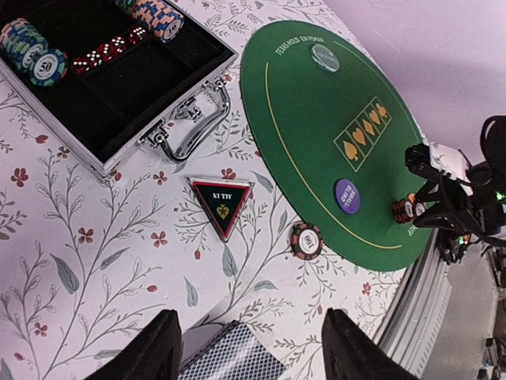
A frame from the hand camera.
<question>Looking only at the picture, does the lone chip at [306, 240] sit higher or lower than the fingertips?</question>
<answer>In the picture, the lone chip at [306, 240] appears higher than the fingertips.</answer>
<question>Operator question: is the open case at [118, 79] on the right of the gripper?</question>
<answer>No.</answer>
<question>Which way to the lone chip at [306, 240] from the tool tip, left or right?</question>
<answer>Right.</answer>
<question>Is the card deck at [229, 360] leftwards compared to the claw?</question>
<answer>Yes.</answer>
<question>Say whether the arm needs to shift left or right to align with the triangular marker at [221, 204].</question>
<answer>It's left for the triangular marker at [221, 204].</answer>
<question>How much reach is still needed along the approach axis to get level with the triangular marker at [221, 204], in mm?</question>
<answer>Looks like 155 mm.</answer>
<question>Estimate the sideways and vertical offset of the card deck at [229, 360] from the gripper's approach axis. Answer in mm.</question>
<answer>In the end effector's frame, pointing the fingers straight at the card deck at [229, 360] calls for a shift of 17 mm to the left and 115 mm down.</answer>
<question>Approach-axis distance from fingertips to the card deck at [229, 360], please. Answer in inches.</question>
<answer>About 1.7 in along the axis.</answer>
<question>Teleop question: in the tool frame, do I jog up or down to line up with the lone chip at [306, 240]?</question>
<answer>To aim directly at the lone chip at [306, 240], the end effector must shift, in its own frame, down.</answer>
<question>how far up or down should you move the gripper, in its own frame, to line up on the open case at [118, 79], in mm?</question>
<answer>The up/down move of the end effector in its own frame that lines it up with the open case at [118, 79] is 83 mm up.</answer>
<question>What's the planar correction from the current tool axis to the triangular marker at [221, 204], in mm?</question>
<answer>Shift 28 mm to the left and 35 mm down.</answer>
